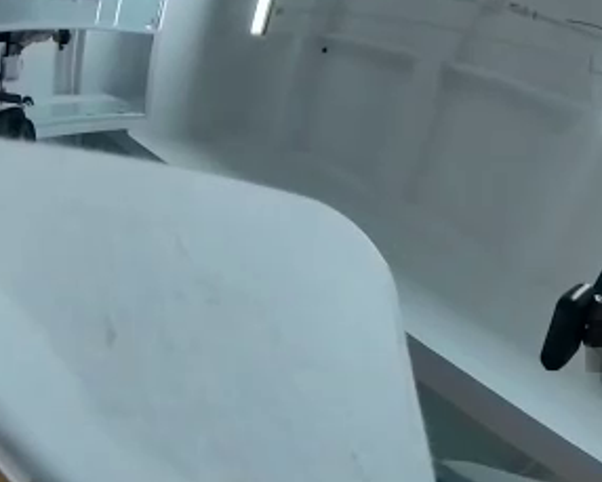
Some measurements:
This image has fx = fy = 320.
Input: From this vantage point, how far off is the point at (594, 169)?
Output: 62.5 in
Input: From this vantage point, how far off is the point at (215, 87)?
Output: 165.0 in
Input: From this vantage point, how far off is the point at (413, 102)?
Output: 105.3 in
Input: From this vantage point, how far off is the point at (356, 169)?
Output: 127.9 in
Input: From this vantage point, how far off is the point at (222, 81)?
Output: 162.0 in
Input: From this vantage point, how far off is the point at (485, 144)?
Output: 88.0 in
